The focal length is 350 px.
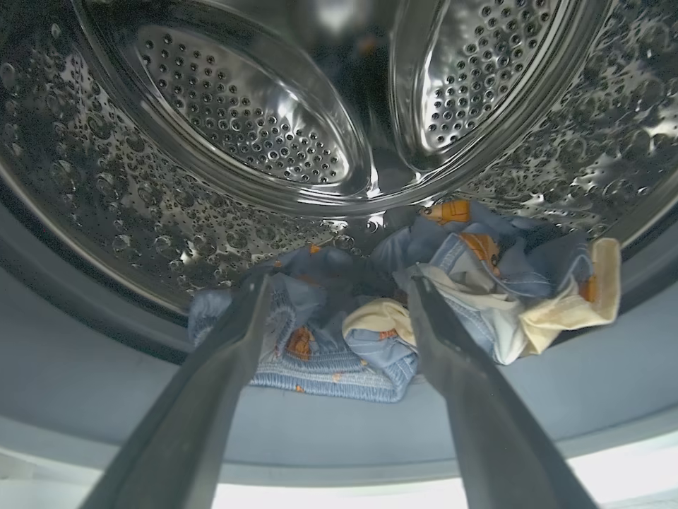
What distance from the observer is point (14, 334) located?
0.471 feet

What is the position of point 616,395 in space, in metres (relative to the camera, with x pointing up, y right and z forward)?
(-0.073, 0.142, 0.170)

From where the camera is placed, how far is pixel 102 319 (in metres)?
0.191

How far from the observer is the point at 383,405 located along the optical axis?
25.0cm

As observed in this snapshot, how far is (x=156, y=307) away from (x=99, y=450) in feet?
0.267

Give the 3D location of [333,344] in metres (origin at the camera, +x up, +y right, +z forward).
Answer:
(-0.064, -0.004, 0.247)

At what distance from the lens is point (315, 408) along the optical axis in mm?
250

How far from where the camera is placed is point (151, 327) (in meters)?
0.214

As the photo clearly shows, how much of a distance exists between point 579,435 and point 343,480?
5.73 inches

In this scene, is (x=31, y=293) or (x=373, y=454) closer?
(x=31, y=293)

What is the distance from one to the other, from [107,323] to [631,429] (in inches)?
10.84

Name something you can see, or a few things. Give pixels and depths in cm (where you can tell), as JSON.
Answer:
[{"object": "grey gasket", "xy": [8, 339], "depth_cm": 14.0}, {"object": "clothes", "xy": [501, 283]}, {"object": "perforated steel drum", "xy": [240, 127]}]

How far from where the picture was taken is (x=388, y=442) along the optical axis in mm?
236

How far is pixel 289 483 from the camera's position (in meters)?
0.227

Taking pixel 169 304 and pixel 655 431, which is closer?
pixel 655 431

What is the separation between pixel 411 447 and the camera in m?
0.231

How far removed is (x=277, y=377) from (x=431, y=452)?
114 mm
